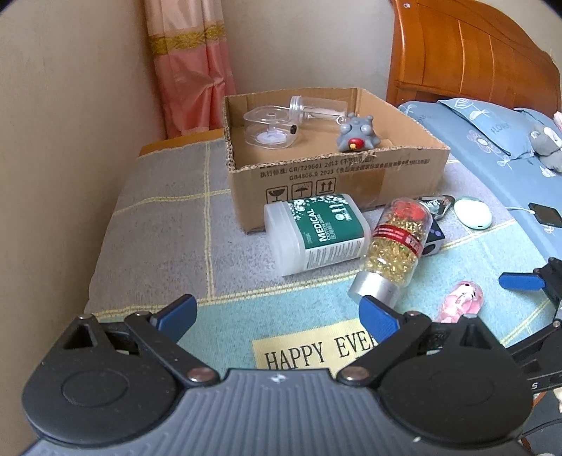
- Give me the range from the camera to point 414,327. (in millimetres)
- The camera is 79 millimetres from point 414,327.
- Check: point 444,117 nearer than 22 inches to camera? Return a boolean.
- false
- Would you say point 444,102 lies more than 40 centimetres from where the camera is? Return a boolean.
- true
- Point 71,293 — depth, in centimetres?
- Maybe 24.8 centimetres.
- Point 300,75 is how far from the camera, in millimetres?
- About 965 millimetres from the camera.
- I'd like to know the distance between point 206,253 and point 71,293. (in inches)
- 7.8 inches or so.
